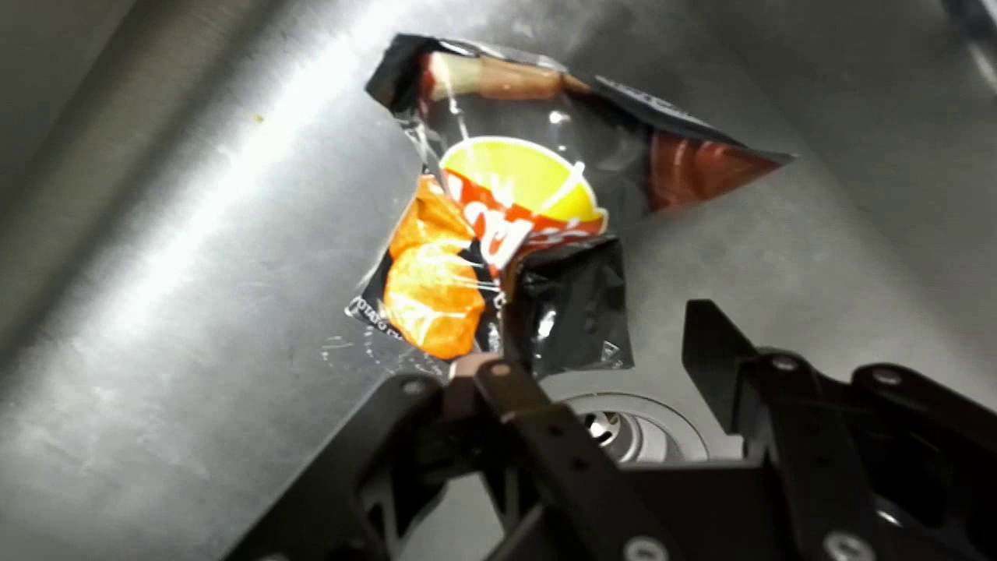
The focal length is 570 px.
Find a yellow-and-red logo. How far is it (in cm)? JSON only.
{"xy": [520, 189], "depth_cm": 15.5}
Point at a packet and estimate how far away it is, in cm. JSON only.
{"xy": [562, 154], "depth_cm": 15.4}
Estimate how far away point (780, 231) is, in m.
0.240
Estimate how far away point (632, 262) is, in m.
0.247
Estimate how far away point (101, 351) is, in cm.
25.7
